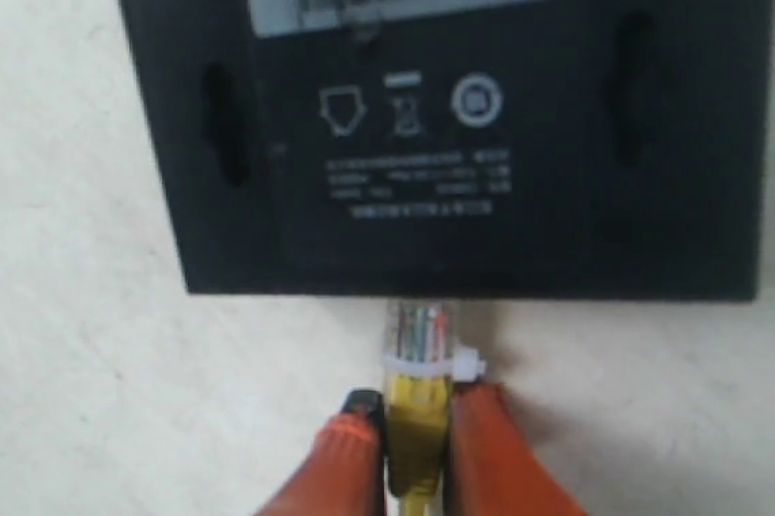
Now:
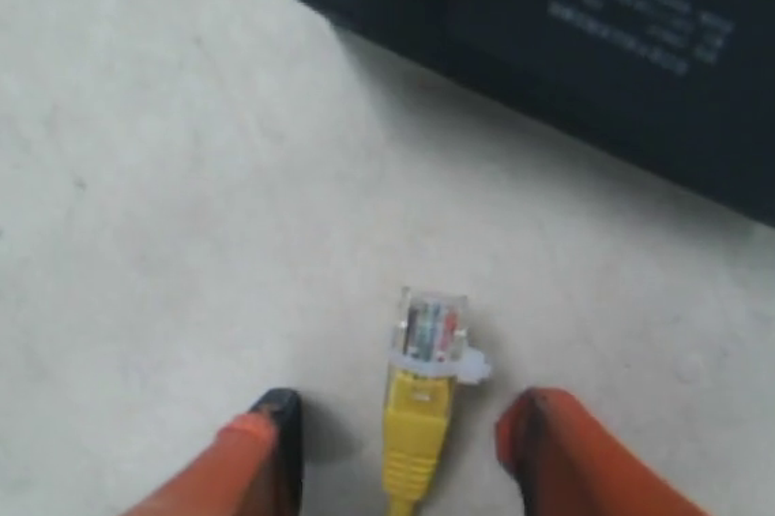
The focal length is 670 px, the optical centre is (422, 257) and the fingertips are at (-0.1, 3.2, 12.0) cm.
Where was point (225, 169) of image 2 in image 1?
[206, 343]
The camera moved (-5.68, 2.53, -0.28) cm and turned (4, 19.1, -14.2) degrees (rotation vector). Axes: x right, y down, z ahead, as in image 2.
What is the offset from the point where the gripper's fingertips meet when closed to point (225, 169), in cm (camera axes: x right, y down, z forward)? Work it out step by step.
Same point in image 1: (206, 343)
Lens distortion: small
Corrected for the turn = (206, 343) rotated by (-4, -19.1, 14.2) degrees = (-110, 314)
Disparity in x = -110 - 225 = -335 px
Pixels from centre = -110 - 422 = -532 px
Depth = (focal length × move right - pixels from centre × move ahead) / disparity = (670 × (-5.68) - (-532) × (-0.28)) / (-335) = (-3805.6 - 148.96) / (-335) = -3954.56 / (-335) = 11.8 cm
Right of the camera = (x - centre x) × depth / focal length = (225 - 422) × 11.8 / 670 = -3.5 cm
Down from the camera = (y - centre y) × depth / focal length = (169 - 257) × 11.8 / 670 = -1.5 cm
From the fingertips = (right, down, depth) - fingertips = (-3.5, -1.5, 11.8) - (-0.1, 3.2, 12.0) = (-3.4, -4.7, -0.2) cm
Would the fingertips close on that exact spot? no
